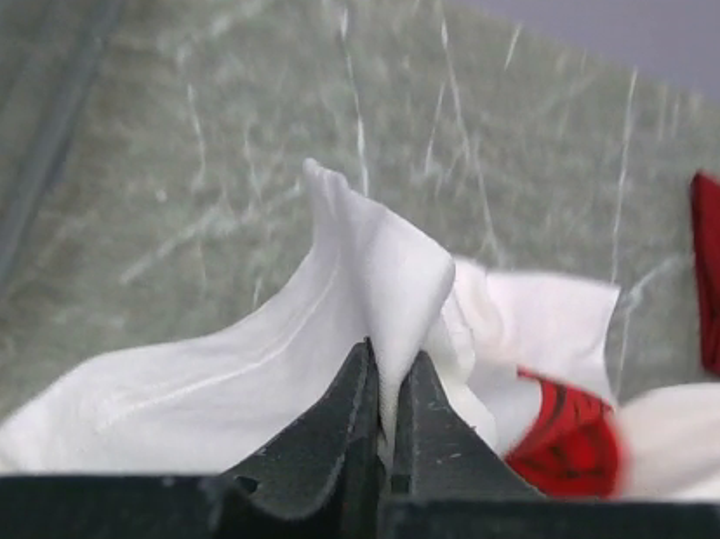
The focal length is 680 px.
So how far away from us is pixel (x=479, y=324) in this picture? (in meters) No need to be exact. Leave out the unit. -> 0.51
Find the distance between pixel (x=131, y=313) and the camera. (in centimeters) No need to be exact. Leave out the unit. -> 43
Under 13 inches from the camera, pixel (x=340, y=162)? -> No
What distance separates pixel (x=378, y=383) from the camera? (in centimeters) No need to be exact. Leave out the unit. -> 12
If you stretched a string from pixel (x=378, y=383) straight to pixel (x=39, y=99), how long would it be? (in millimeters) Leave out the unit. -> 419
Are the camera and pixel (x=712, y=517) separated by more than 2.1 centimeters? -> Yes
